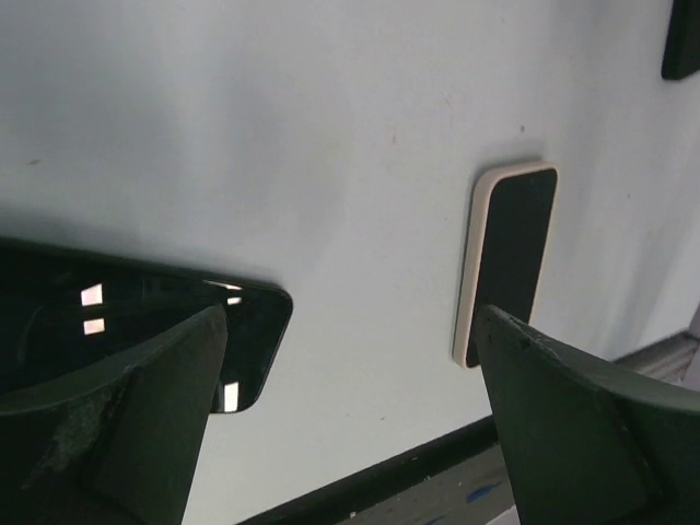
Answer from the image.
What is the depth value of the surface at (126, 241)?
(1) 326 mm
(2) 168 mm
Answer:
2
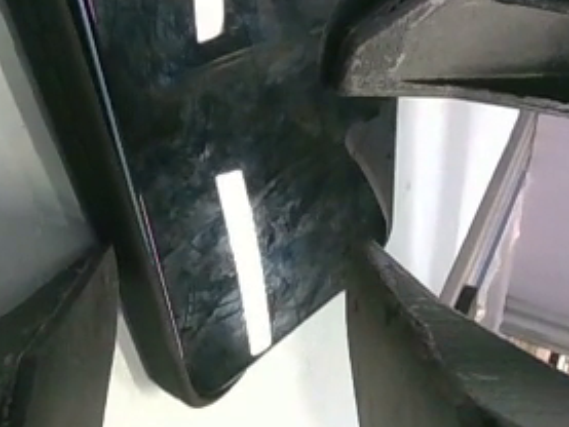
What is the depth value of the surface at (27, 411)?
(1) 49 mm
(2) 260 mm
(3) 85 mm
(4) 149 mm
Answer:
3
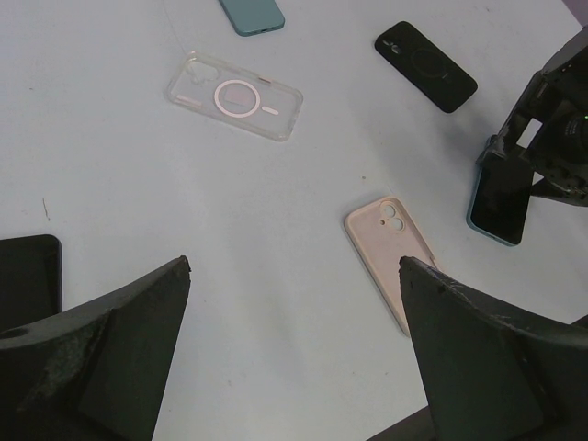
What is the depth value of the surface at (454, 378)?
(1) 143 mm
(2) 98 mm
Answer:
2
